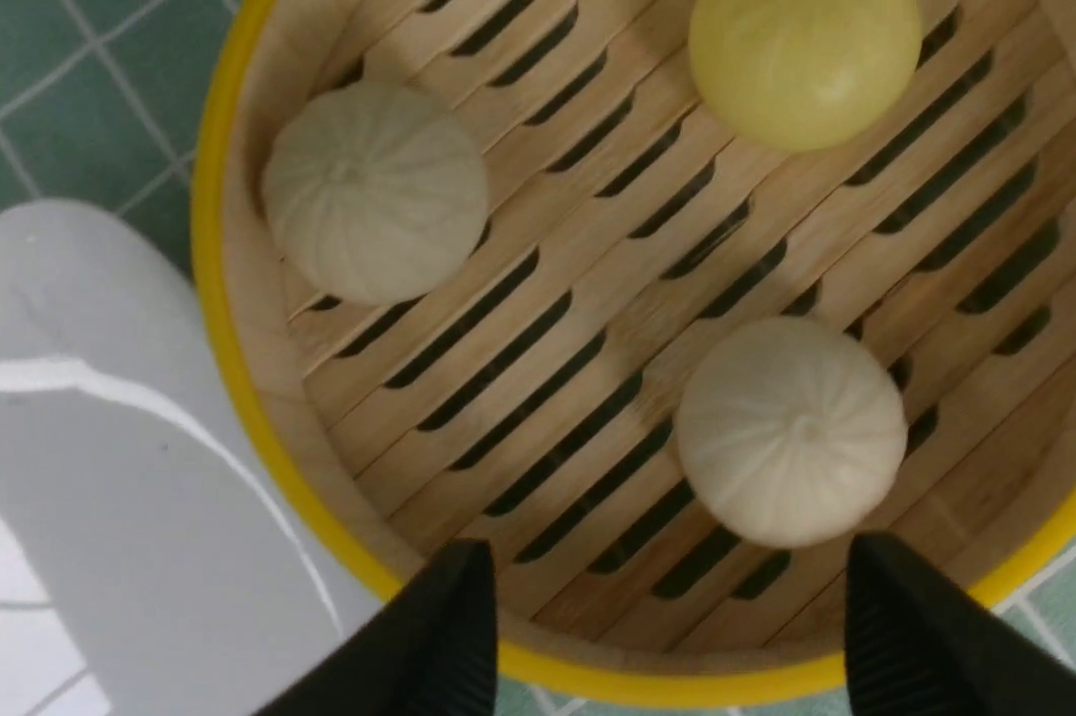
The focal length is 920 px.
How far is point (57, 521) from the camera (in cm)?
26.5
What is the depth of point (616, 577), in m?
0.233
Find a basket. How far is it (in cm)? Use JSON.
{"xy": [982, 236], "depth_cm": 24.0}
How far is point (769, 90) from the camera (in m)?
0.215
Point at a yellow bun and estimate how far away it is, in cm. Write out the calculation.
Pixel: (806, 48)
Opposite edges: (692, 67), (915, 67)
Apparent size = 915 - 692 = 223 px
Real size ≈ 5.3 cm
Distance from the camera = focal length * real size / apparent size = 920 * 5.3 / 223 = 21.9 cm
